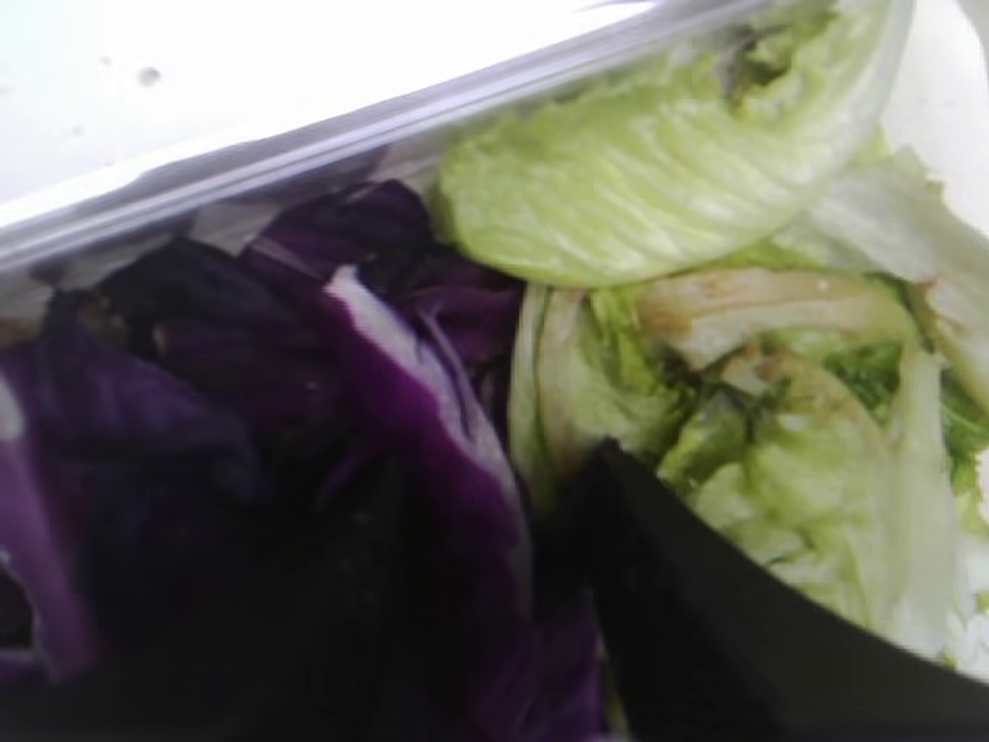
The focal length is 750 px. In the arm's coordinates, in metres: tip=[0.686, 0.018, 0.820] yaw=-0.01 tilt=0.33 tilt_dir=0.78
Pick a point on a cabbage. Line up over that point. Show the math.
Cabbage: pixel (402, 402)
Where the gripper would land: (502, 510)
Gap right in the image ~ -0.016 m
Gap up in the image ~ 0.019 m
Image right, in the arm's axes = (cos(yaw), sin(yaw)) = (cos(-0.01), sin(-0.01)) = (1.000, -0.010)
Image up, in the arm's axes = (-sin(yaw), cos(yaw)) = (0.010, 1.000)
Move = gap right * image right + gap up * image up = -0.016 * (1.000, -0.010) + 0.019 * (0.010, 1.000) = (-0.016, 0.019) m
Target = tip + move = (0.686, 0.018) + (-0.016, 0.019) = (0.670, 0.037) m
Length of the move = sqrt((-0.016)**2 + 0.019**2) = 0.025 m
Lined up already (within 0.02 m)? 0.025 >= 0.02, so no
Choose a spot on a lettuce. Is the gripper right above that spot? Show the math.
Lettuce: pixel (665, 203)
Where the gripper would land: (502, 510)
Gap right in the image ~ 0.025 m
Gap up in the image ~ 0.048 m
Image right, in the arm's axes = (cos(yaw), sin(yaw)) = (cos(-0.01), sin(-0.01)) = (1.000, -0.010)
Image up, in the arm's axes = (-sin(yaw), cos(yaw)) = (0.010, 1.000)
Move = gap right * image right + gap up * image up = 0.025 * (1.000, -0.010) + 0.048 * (0.010, 1.000) = (0.025, 0.048) m
Target = tip + move = (0.686, 0.018) + (0.025, 0.048) = (0.711, 0.066) m
Length of the move = sqrt(0.025**2 + 0.048**2) = 0.054 m
Lined up (within 0.02 m)? 0.054 >= 0.02, so no
